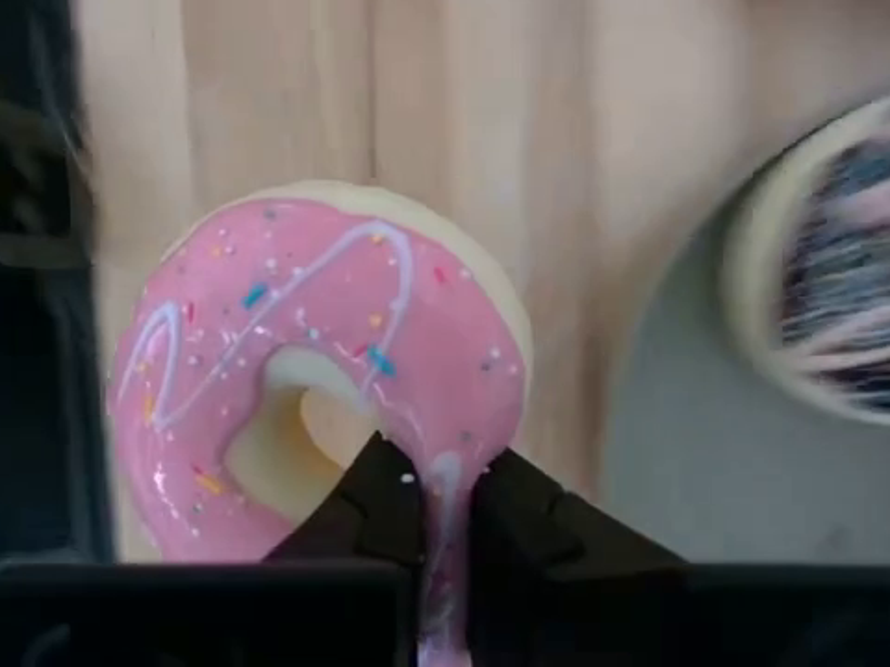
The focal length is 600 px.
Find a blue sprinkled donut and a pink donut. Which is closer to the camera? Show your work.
Blue sprinkled donut: at (842, 325), depth ≈ 13.6 cm
Pink donut: at (323, 275), depth ≈ 9.0 cm
Depths: 9.0 < 13.6
Answer: pink donut
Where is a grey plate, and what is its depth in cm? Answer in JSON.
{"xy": [748, 478], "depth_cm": 17.0}
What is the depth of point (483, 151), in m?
0.186
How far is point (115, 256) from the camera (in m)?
0.222
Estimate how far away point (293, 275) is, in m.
0.092
